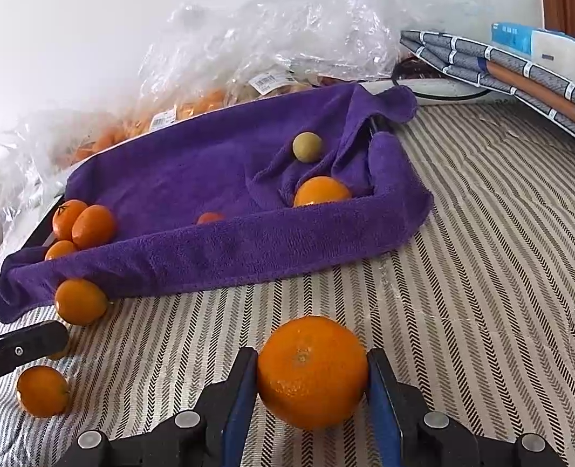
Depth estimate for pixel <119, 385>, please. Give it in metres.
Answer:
0.149 m
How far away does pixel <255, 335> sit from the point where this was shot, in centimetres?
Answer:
15.4 cm
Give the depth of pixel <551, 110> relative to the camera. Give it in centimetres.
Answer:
20.1 cm
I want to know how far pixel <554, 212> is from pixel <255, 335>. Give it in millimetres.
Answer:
196 mm
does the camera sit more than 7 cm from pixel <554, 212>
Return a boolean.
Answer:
True
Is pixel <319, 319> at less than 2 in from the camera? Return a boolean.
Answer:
False
